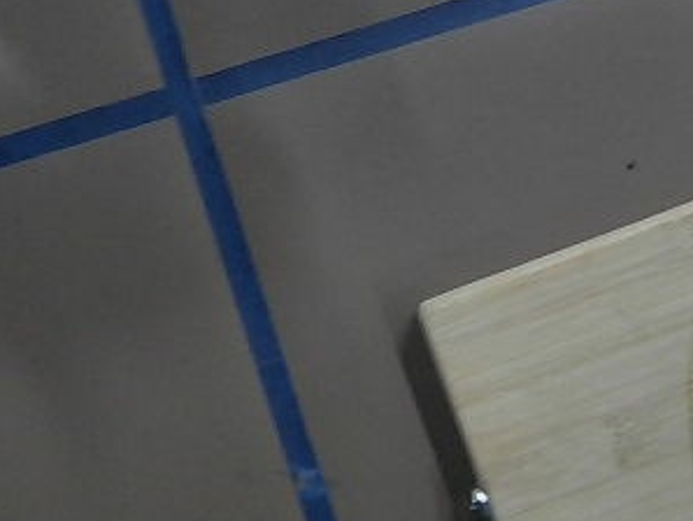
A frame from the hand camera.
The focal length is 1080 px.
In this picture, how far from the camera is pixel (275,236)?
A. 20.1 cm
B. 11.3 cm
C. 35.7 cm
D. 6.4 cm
C.
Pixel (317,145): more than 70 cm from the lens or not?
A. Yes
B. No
B.
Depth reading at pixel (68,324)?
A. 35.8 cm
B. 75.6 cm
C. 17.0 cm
A.
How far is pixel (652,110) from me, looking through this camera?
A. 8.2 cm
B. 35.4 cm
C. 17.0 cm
B.
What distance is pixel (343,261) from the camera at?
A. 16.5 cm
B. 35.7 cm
B.
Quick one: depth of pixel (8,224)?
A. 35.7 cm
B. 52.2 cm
A.
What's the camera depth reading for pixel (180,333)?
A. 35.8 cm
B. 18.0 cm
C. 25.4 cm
A.
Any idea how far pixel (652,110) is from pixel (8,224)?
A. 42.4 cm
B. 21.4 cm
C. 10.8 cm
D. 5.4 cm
B.
